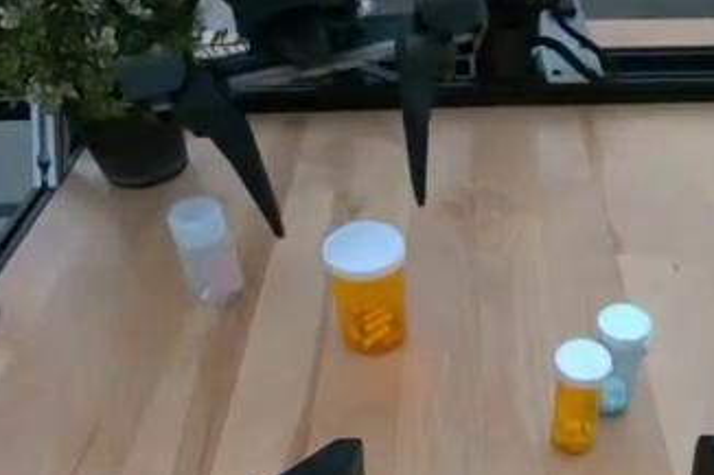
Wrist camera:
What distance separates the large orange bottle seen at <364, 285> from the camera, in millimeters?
378mm.
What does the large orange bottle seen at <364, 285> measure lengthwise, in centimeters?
7.6cm.
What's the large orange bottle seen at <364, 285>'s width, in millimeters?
40mm.
